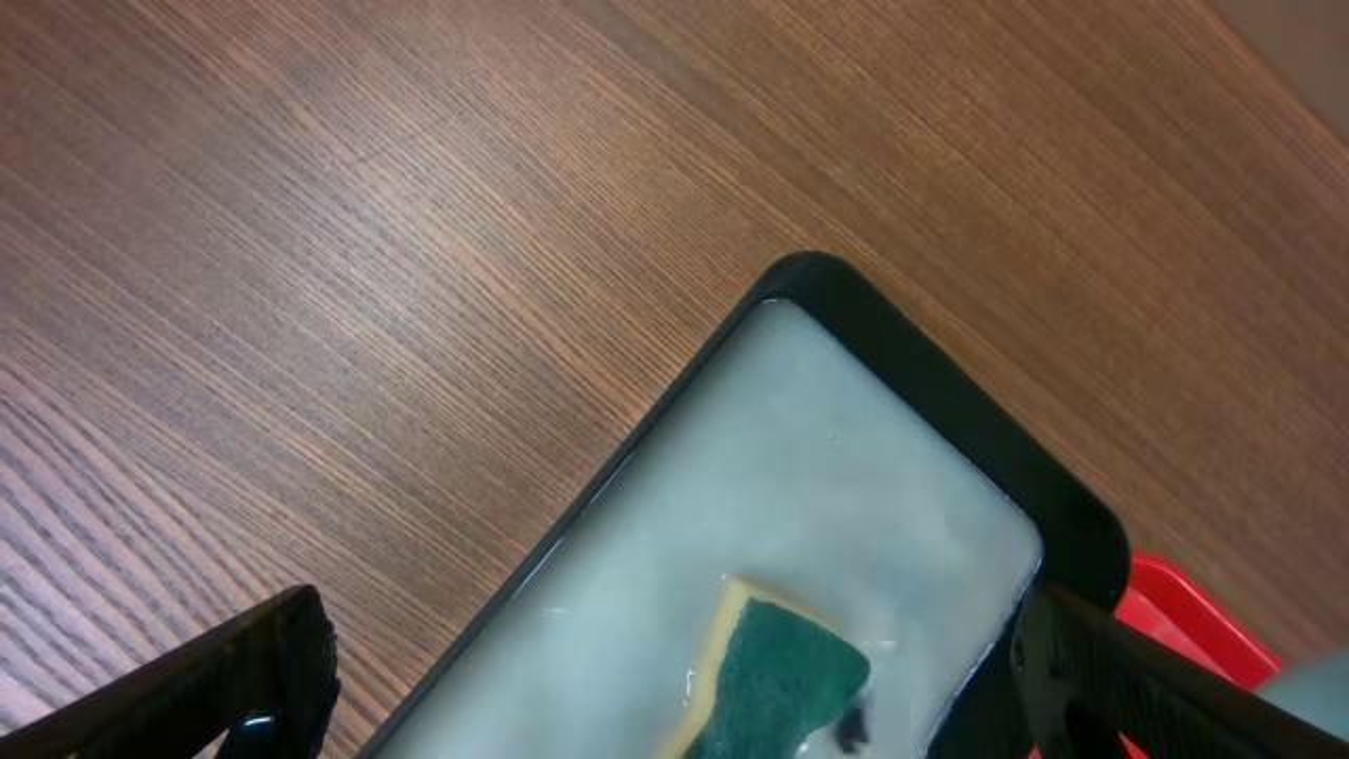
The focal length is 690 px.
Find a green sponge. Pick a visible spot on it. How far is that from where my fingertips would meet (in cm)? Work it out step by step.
Where the fingertips would meet: at (668, 624), depth ≈ 9.5 cm
Green sponge: at (780, 675), depth ≈ 24.0 cm
Ahead = object depth − fingertip depth = 24.0 − 9.5 = 14.5 cm
Right of the fingertips ≈ 3.8 cm
Down from the fingertips ≈ 7.0 cm
Distance = √(ahead² + right² + down²) = √(14.5² + 3.8² + 7.0²) = 16.5 cm
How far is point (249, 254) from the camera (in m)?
0.254
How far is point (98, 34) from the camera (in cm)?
25.4
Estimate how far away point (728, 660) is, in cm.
24.2
